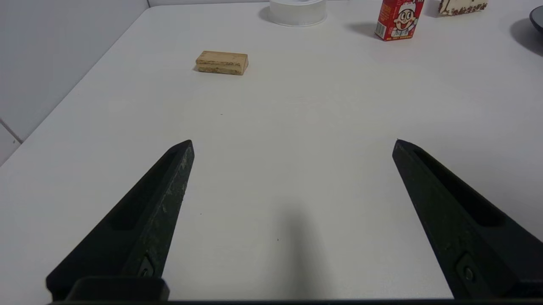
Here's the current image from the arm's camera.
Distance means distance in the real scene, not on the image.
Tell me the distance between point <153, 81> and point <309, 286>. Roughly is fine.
about 0.30 m

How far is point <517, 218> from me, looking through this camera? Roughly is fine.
about 0.20 m

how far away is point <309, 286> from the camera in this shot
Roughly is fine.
about 0.17 m

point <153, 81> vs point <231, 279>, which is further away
point <153, 81>

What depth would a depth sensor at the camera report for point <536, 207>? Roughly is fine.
about 0.20 m

